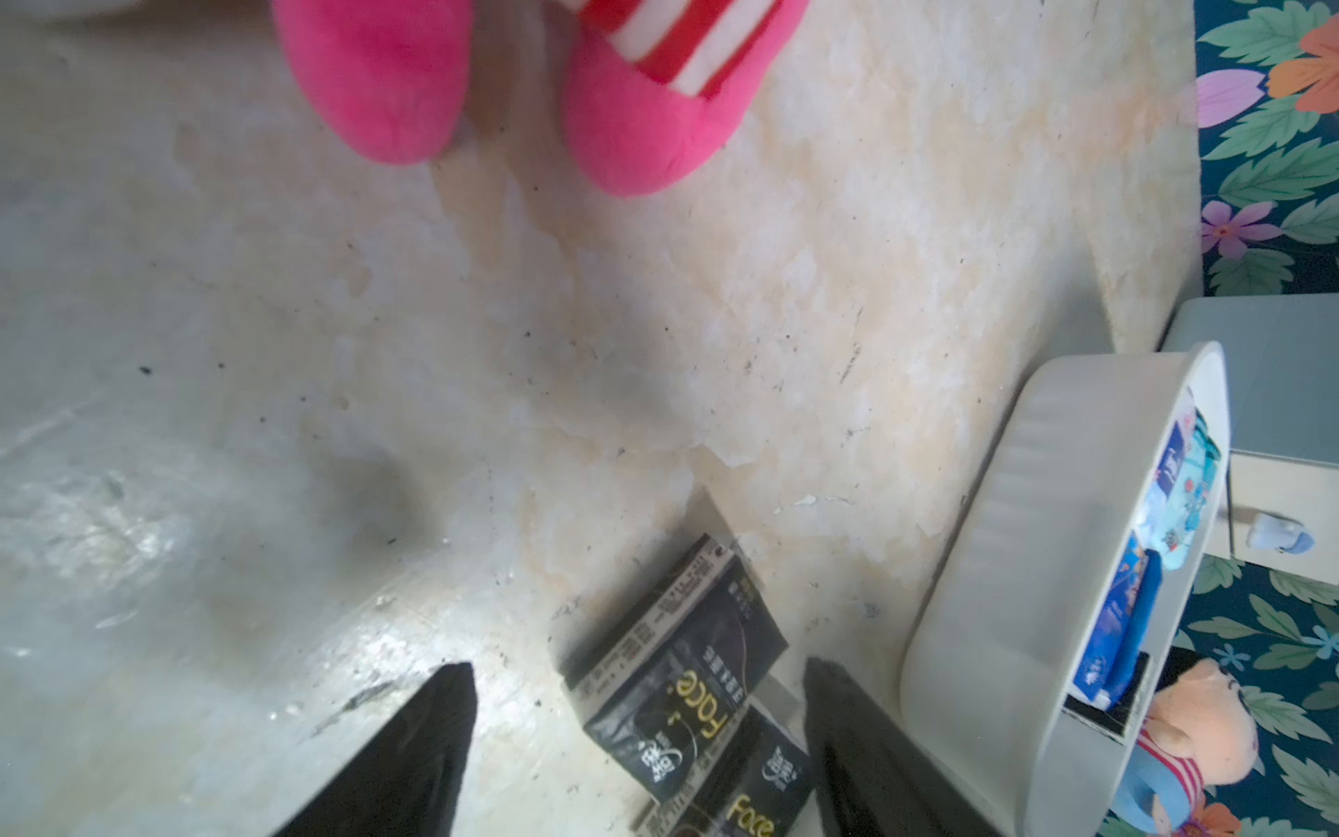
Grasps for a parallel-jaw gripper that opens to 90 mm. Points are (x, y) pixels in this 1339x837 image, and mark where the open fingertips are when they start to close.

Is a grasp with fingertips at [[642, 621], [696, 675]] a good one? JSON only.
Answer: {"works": false, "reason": "too_narrow"}

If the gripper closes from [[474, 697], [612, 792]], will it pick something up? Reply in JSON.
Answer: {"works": false, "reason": "slips"}

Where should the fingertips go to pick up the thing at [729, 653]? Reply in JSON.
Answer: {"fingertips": [[545, 714], [764, 587]]}

